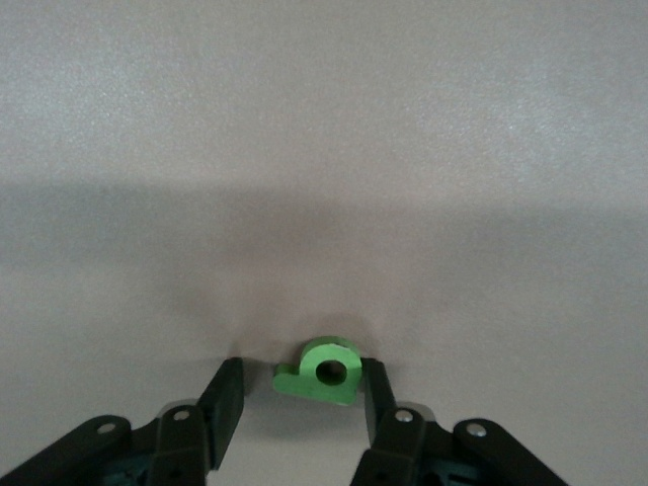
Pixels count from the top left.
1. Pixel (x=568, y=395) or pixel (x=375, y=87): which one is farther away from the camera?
Pixel (x=568, y=395).
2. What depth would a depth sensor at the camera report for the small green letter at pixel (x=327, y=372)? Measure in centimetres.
Approx. 15.2 cm.
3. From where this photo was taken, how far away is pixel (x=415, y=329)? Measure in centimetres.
Approx. 15.2 cm.
